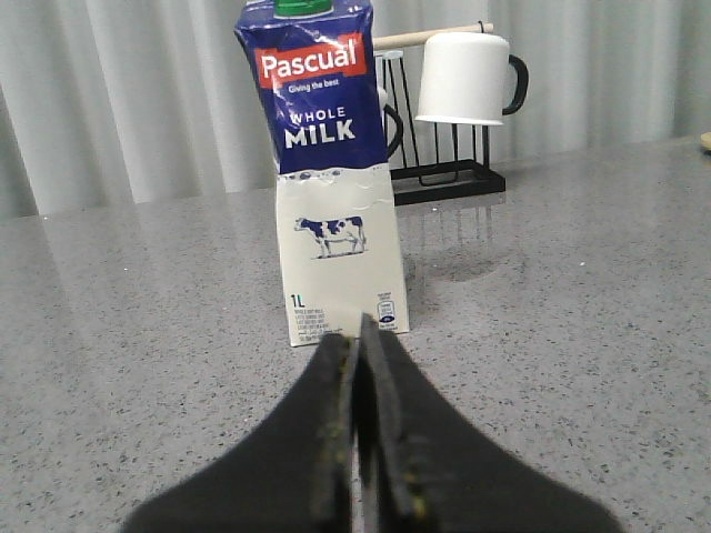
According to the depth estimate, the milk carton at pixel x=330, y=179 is 0.29 m from the camera.
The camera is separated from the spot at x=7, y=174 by 0.76 m.
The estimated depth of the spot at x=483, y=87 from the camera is 0.55 m.
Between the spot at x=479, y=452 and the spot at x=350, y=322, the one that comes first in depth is the spot at x=479, y=452.
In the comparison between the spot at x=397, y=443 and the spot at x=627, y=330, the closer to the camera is the spot at x=397, y=443.
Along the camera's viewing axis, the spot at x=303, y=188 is 0.29 m out.
